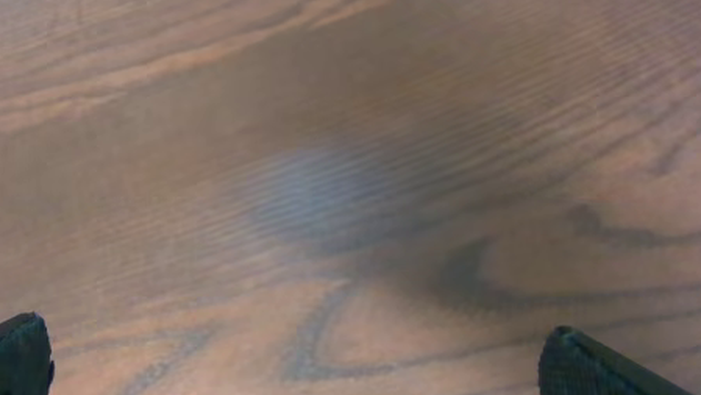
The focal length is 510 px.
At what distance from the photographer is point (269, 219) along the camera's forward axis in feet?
0.995

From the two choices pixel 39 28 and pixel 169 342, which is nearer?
pixel 169 342

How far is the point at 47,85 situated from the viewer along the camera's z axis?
13.98 inches

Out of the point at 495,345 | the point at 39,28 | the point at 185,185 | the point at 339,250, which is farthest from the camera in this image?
the point at 39,28

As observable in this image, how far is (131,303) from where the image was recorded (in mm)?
289

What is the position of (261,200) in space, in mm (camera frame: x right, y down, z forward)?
(-55, 2, 308)

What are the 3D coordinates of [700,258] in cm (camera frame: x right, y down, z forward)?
(17.8, 3.1, 28.2)

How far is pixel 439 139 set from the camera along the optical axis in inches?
12.45

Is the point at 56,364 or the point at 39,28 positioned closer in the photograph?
the point at 56,364

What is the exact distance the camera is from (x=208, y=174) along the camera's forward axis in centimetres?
31.7

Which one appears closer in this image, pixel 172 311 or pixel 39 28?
pixel 172 311

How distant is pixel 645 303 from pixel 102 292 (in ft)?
0.976

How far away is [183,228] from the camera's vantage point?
11.97 inches

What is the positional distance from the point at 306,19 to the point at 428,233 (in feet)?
0.587

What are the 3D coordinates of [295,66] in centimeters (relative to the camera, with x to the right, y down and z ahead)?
(-3.8, -9.1, 34.5)

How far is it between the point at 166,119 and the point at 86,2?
0.146 meters

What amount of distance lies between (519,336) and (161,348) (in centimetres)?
19.2

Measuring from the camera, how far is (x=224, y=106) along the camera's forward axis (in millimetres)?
336

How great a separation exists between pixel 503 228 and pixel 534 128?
0.068 m

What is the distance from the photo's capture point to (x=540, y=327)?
0.273m

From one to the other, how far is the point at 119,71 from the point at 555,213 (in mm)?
307

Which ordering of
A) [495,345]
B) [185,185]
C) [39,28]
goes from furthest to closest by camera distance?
[39,28], [185,185], [495,345]

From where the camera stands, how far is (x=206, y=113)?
1.099ft
